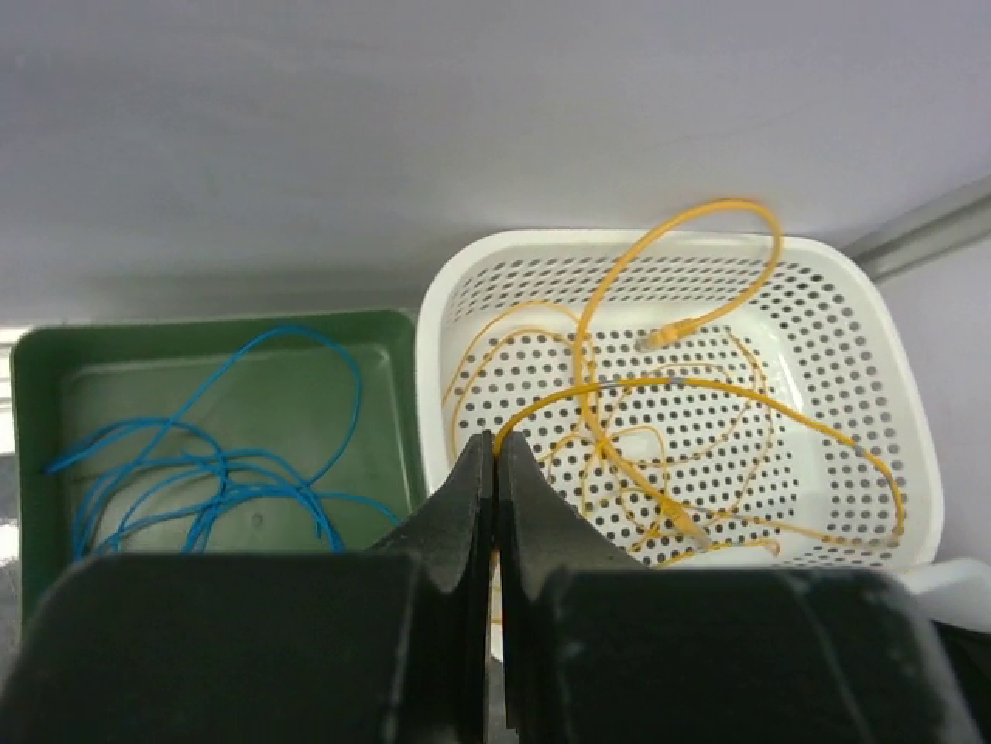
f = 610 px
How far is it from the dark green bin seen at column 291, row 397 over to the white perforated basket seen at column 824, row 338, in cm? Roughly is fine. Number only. 40
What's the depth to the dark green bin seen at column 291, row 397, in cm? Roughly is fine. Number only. 35
